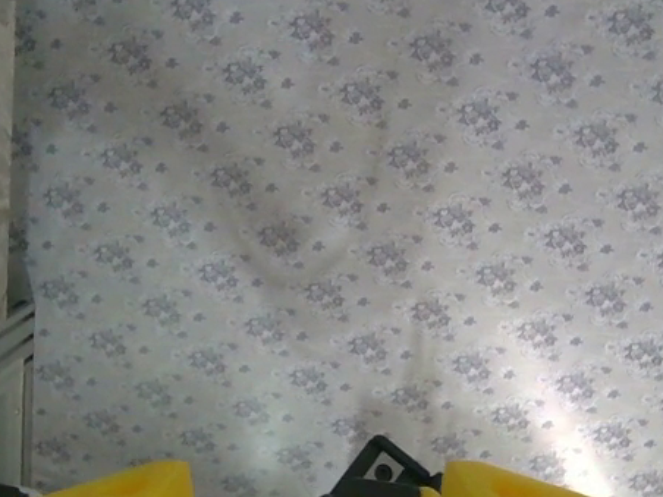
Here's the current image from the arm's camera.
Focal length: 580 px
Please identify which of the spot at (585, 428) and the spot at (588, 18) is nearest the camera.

I'd say the spot at (588, 18).

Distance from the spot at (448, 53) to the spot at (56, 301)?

They're about 55 cm apart.

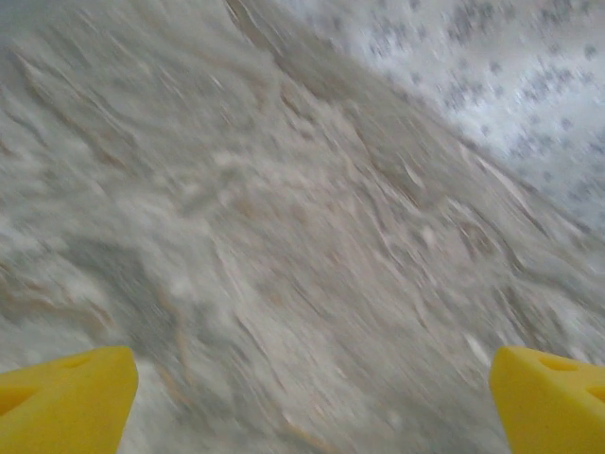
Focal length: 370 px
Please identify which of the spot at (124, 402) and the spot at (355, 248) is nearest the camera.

I'd say the spot at (124, 402).

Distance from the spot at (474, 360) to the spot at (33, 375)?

They're about 33 cm apart.

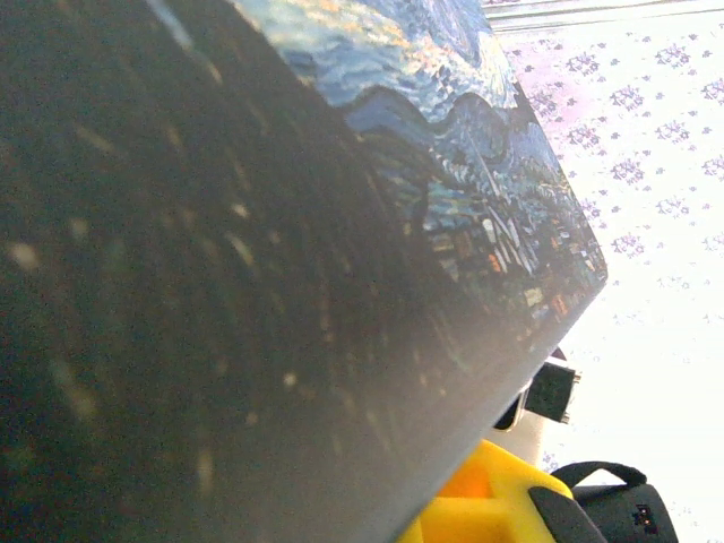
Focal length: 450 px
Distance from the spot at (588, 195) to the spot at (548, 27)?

They're about 28 cm apart.

